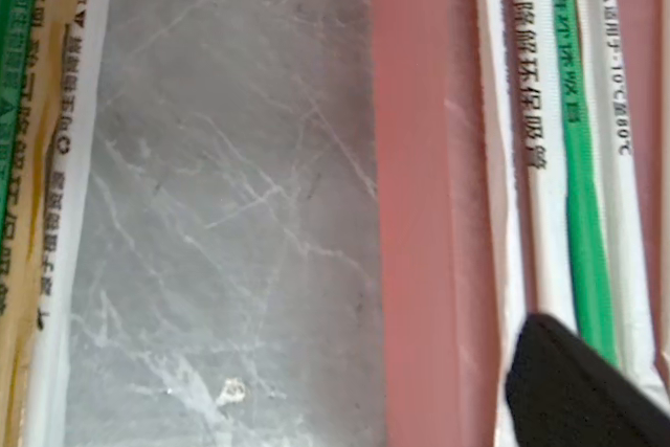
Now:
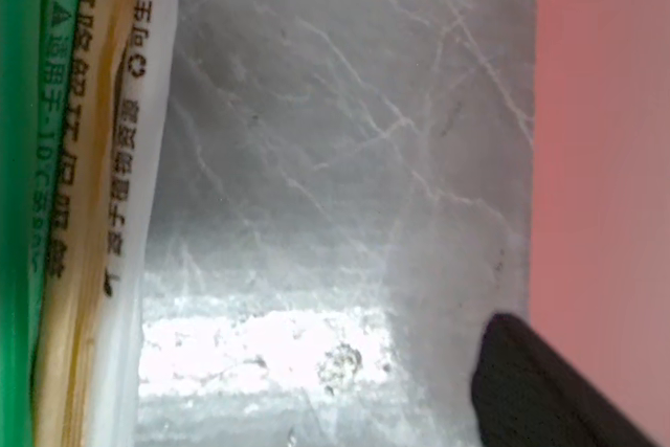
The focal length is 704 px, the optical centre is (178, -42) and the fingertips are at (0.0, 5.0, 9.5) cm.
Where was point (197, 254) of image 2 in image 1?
[113, 299]
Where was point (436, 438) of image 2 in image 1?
out of view
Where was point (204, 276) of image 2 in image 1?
[119, 318]
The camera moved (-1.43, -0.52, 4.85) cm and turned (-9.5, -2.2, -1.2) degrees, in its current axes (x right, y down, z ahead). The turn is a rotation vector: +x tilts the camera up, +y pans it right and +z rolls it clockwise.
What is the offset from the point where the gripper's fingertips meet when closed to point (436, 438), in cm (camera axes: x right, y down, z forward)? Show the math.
Same point in image 1: out of view, so can't triangulate
Estimated depth ~ 14.8 cm
Right of the camera ~ 5.4 cm
Down from the camera ~ 9.5 cm
Offset = (right, down, depth) - fingertips = (5.4, 9.5, 14.8) - (0.0, 5.0, 9.5) = (5.4, 4.5, 5.3) cm
Would closing now pinch that exact spot? no
